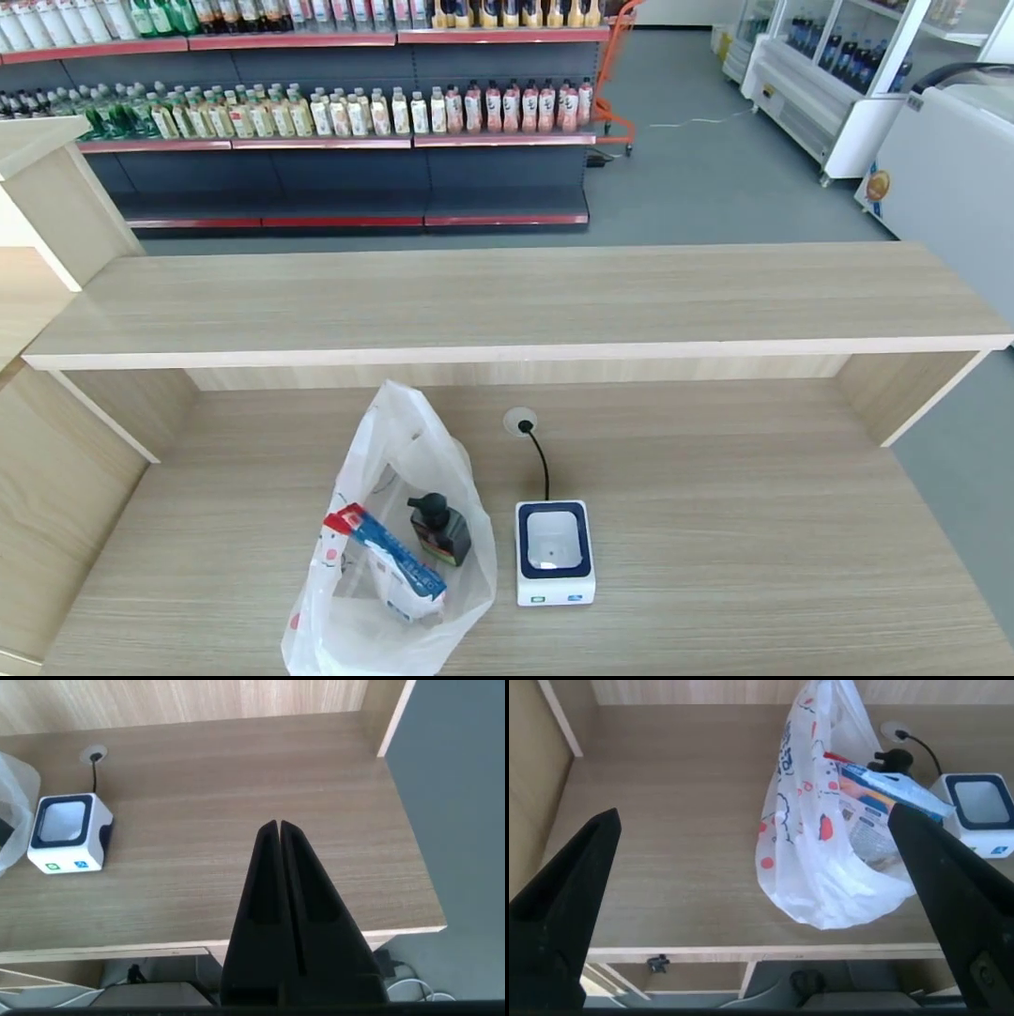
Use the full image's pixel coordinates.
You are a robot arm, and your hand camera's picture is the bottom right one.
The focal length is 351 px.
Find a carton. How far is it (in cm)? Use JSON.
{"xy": [888, 793], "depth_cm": 40.0}
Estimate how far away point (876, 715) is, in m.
0.675
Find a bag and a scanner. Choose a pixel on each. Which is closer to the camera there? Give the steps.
Bag: pixel (816, 848), depth: about 39.8 cm
Scanner: pixel (981, 812), depth: about 48.1 cm
Compare the depths: 39.8 < 48.1
Closer: bag
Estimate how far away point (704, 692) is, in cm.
66.5
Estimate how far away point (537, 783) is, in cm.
51.6
